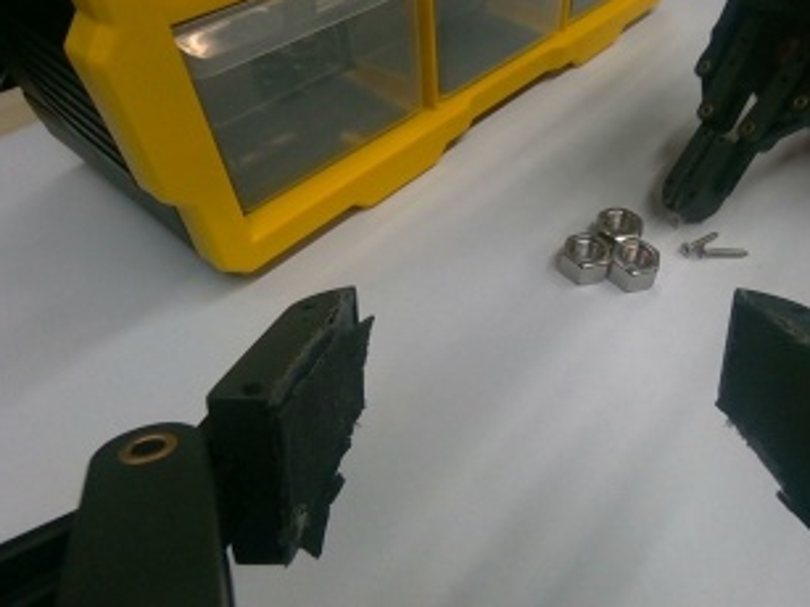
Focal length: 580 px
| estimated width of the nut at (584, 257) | 0.8 inches |
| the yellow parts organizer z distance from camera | 8.9 inches |
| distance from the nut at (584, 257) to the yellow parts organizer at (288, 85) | 5.7 inches |
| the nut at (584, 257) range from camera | 10.3 inches |
